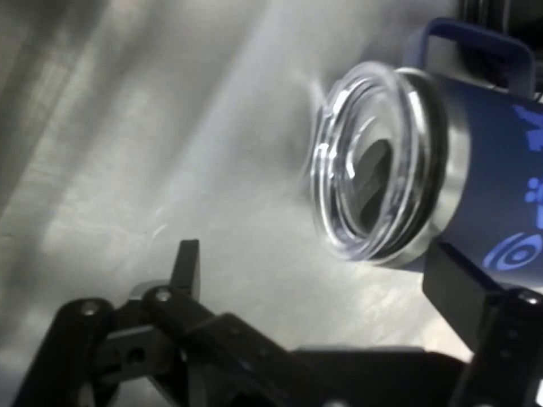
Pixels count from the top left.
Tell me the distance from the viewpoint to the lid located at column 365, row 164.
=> About 19.2 cm
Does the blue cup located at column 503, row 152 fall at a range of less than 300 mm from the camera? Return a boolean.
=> True
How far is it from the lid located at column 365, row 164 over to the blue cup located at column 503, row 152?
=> About 5.3 cm
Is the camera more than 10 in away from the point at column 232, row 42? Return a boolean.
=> False
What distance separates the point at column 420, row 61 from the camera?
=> About 21.1 cm
